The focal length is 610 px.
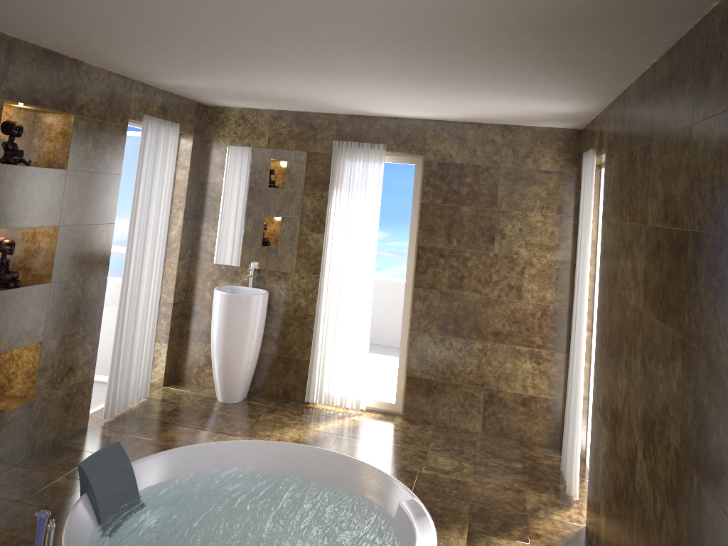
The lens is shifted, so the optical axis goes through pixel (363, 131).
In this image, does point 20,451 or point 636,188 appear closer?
point 636,188

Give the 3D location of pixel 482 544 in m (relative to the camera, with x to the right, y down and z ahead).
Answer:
(0.64, 2.22, 3.30)

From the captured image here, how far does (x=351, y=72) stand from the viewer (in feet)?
11.7

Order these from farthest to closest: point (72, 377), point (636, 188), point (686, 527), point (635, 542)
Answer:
1. point (72, 377)
2. point (636, 188)
3. point (635, 542)
4. point (686, 527)

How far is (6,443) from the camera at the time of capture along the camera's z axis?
11.8ft

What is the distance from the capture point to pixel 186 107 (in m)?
5.38

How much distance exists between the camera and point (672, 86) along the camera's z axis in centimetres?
238

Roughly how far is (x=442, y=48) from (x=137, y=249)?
122 inches

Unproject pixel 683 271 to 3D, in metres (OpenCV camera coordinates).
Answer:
(1.08, 0.48, 2.09)

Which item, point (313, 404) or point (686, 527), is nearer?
point (686, 527)

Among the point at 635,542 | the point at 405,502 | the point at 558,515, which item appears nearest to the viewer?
the point at 635,542

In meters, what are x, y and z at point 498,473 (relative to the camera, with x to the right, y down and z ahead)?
(0.91, 2.34, 4.19)

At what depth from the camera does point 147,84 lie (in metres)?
4.77

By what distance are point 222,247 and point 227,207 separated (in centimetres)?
36

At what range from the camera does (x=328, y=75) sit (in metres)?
3.71

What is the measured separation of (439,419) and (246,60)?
3.37 m

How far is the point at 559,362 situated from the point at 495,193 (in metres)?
1.41

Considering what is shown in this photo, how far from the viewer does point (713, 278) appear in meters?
1.80

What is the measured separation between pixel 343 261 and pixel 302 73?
2144mm

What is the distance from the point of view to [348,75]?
3.65m

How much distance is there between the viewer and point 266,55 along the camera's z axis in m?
3.31

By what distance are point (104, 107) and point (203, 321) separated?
2274mm

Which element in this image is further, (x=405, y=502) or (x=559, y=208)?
(x=559, y=208)
